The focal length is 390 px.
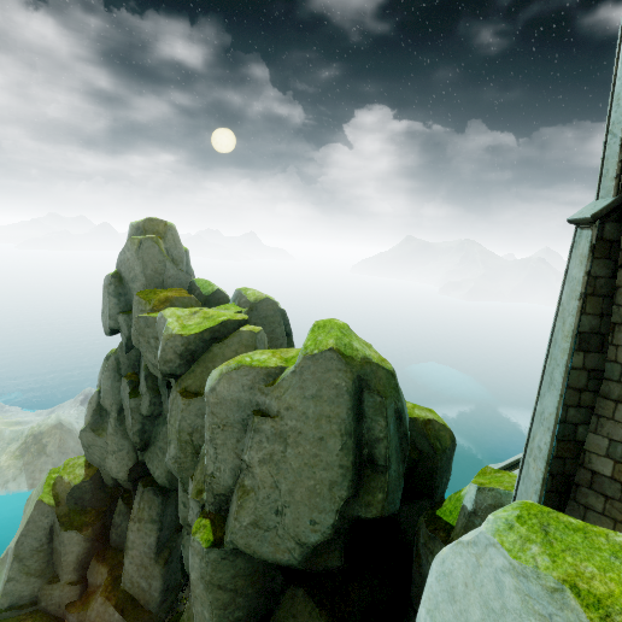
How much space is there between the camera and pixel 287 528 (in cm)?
936

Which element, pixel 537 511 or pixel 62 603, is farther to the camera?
pixel 62 603

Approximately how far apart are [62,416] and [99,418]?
130ft

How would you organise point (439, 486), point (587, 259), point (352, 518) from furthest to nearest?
point (439, 486), point (352, 518), point (587, 259)

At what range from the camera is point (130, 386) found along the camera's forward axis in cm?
1916

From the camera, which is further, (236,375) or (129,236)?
(129,236)

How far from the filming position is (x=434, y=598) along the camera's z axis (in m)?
4.70

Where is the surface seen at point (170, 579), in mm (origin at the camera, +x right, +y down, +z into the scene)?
(-7041, 13301, 20491)

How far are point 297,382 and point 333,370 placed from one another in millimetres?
932

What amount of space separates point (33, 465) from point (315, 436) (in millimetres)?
53939

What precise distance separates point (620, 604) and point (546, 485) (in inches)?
204

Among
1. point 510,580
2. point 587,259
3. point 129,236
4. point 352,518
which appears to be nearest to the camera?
point 510,580

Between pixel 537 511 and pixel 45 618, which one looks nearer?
pixel 537 511

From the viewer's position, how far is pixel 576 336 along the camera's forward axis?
739 centimetres

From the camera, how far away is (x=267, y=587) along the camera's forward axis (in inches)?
408

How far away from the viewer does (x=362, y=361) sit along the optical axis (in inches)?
375

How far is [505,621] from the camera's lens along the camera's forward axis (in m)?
3.71

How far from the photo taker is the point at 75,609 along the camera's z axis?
66.9 feet

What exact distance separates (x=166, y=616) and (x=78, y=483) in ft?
26.3

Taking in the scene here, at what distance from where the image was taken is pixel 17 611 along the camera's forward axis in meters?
20.4

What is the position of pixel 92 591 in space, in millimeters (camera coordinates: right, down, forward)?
(-11221, 14228, 21033)

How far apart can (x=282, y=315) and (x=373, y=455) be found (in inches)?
393

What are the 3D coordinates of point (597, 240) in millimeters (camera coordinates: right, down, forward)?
(5362, -1347, 7130)
